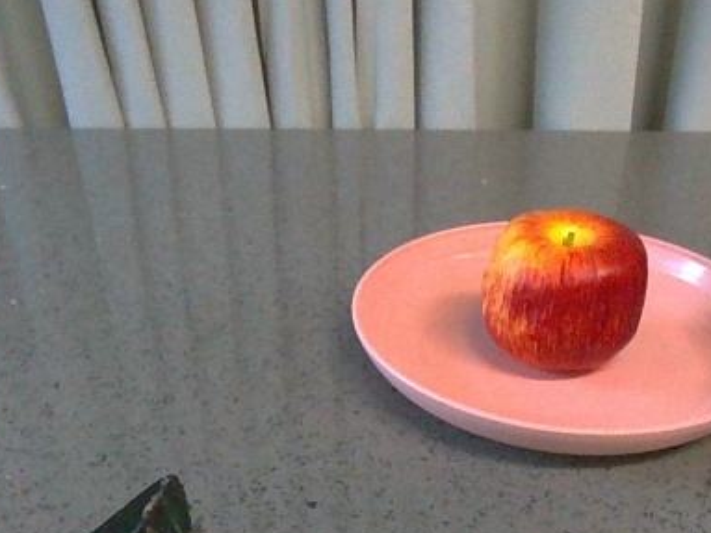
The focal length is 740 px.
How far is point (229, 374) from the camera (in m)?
0.341
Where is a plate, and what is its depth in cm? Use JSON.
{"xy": [708, 351], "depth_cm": 34.2}
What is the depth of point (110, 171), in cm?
60.8
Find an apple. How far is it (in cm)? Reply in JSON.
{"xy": [567, 268], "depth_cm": 29.4}
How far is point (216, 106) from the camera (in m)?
0.709
